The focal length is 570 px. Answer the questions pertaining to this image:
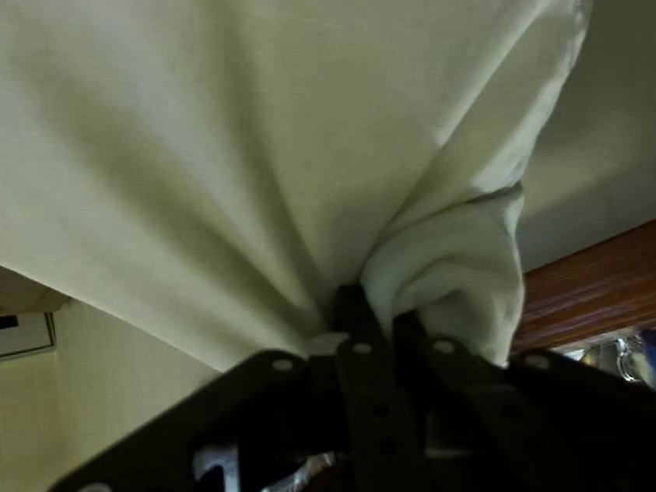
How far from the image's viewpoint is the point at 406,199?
6.27 inches

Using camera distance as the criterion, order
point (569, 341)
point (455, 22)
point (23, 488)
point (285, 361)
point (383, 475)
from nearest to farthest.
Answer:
point (383, 475) → point (285, 361) → point (455, 22) → point (569, 341) → point (23, 488)

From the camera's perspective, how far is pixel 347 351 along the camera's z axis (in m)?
0.127

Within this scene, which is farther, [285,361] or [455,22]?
[455,22]

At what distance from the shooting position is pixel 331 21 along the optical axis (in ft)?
0.491

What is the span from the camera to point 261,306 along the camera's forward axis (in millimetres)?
167

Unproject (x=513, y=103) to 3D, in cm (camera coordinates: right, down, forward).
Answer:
(4.7, -3.6, 15.2)

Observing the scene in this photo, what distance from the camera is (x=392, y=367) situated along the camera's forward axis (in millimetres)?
122

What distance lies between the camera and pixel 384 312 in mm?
151

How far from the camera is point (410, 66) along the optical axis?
0.495 ft

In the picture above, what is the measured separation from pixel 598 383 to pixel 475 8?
0.297 ft

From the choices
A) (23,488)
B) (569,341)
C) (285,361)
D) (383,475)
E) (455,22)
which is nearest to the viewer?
(383,475)

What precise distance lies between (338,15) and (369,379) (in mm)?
93

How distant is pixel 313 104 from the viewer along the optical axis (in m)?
0.157

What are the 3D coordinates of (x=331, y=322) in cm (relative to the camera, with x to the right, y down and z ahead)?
(0.1, 2.2, 16.5)

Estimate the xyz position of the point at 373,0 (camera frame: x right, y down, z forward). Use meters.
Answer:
(0.011, -0.062, 0.147)

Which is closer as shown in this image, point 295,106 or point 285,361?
point 285,361

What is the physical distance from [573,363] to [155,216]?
118 millimetres

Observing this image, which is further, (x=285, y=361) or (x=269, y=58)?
(x=269, y=58)

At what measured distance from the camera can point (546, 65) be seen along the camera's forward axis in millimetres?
150

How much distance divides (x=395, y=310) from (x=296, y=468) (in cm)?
4.8

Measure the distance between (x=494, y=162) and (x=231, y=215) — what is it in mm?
73
